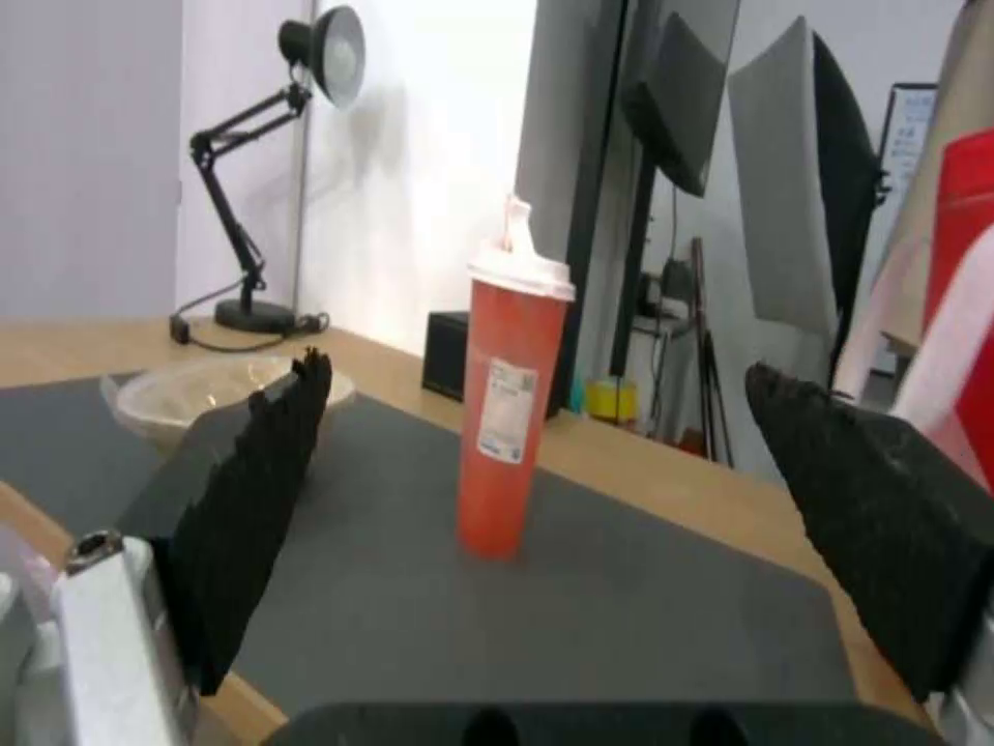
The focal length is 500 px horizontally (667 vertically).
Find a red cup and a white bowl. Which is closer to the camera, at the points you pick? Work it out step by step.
Red cup: at (522, 291), depth ≈ 37.0 cm
White bowl: at (161, 402), depth ≈ 41.9 cm
Depths: 37.0 < 41.9
Closer: red cup
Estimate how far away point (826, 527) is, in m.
0.099
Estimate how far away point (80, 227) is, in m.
1.098
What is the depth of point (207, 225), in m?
1.243
